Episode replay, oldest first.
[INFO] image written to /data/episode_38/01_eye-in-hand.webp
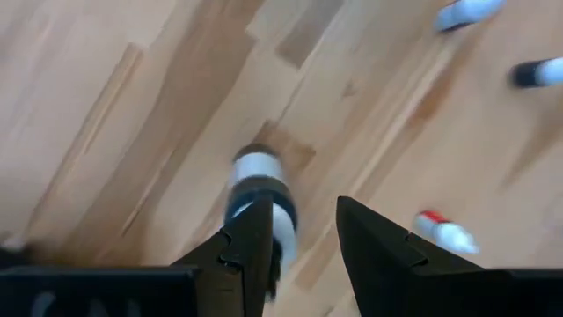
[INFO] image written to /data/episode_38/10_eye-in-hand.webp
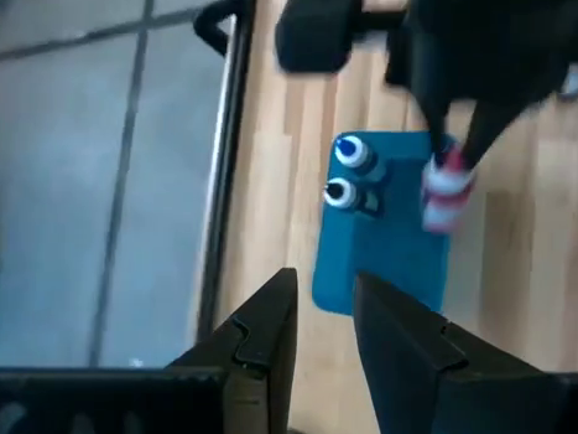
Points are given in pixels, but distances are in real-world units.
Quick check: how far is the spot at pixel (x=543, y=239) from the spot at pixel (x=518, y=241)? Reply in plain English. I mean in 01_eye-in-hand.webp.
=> Straight line: 26 mm.
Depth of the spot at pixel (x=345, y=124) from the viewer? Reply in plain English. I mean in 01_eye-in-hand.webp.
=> 213 mm.
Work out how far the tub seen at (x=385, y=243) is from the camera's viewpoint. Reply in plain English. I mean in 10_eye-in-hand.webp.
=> I'd estimate 434 mm.
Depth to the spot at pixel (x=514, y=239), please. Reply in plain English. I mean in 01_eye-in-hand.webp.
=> The spot at pixel (x=514, y=239) sits about 257 mm away.
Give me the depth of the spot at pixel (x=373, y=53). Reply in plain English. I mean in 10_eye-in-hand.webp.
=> About 499 mm.
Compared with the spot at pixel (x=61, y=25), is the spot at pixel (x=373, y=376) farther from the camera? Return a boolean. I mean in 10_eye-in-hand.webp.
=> false
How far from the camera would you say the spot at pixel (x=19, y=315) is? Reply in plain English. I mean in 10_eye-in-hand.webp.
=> The camera is 2261 mm from the spot at pixel (x=19, y=315).
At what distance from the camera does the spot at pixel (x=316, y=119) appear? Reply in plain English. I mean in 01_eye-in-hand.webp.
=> Estimated at 209 mm.
